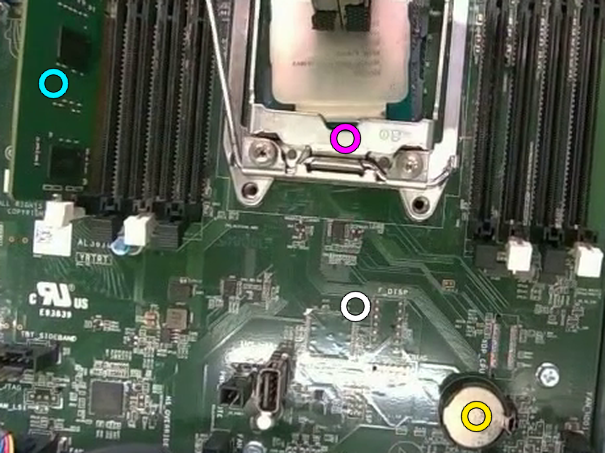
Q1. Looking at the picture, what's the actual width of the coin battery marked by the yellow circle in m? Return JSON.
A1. {"value_m": 0.022}

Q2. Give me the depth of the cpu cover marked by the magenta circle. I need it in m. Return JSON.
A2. {"value_m": 0.163}

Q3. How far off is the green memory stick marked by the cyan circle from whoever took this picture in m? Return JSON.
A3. {"value_m": 0.148}

